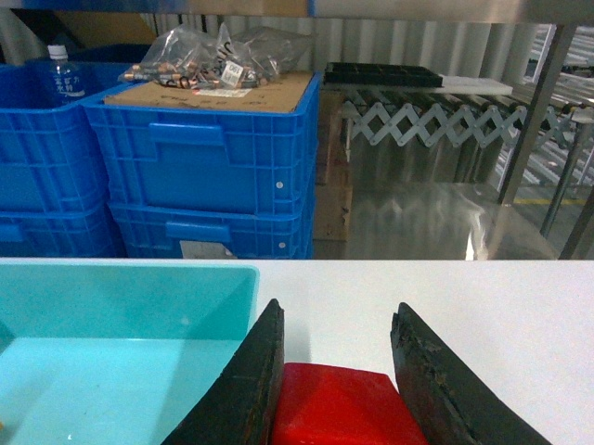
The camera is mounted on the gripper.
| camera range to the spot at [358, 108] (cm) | 143 |
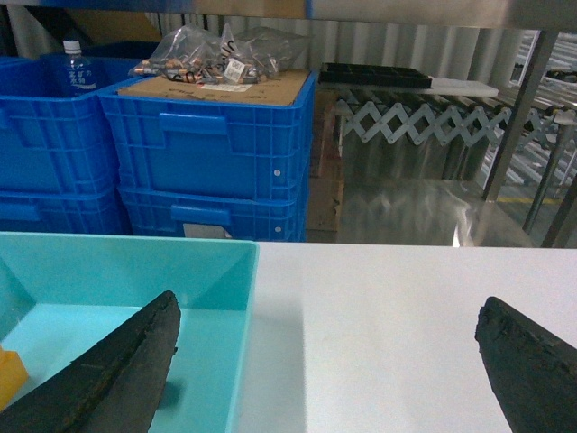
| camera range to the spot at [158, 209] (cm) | 65 |
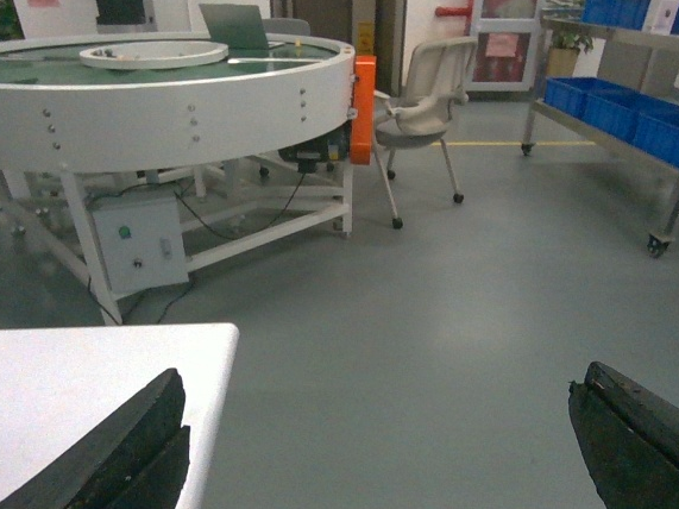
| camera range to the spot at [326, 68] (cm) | 168 |
